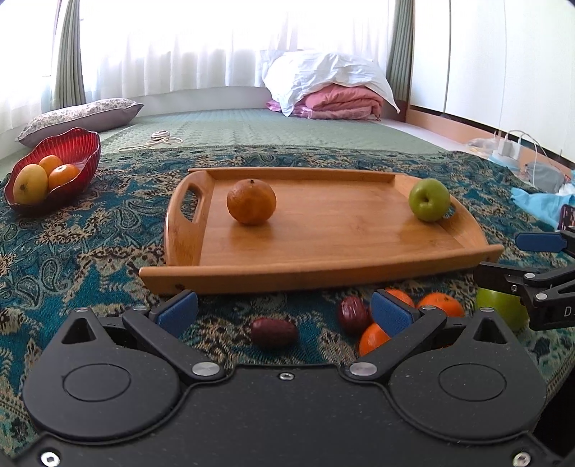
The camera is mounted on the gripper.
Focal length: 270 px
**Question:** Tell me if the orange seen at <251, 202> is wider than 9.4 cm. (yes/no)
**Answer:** no

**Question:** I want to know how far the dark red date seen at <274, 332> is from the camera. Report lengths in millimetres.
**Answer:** About 157 mm from the camera.

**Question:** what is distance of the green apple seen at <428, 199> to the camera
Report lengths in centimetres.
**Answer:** It's 30.4 cm away.

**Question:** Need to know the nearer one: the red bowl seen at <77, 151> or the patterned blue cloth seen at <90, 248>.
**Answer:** The patterned blue cloth is the nearer one.

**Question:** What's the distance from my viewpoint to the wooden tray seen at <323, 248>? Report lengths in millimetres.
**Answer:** It's about 261 mm away.

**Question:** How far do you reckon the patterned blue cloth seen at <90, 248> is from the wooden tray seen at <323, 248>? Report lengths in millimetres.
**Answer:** Roughly 250 mm.

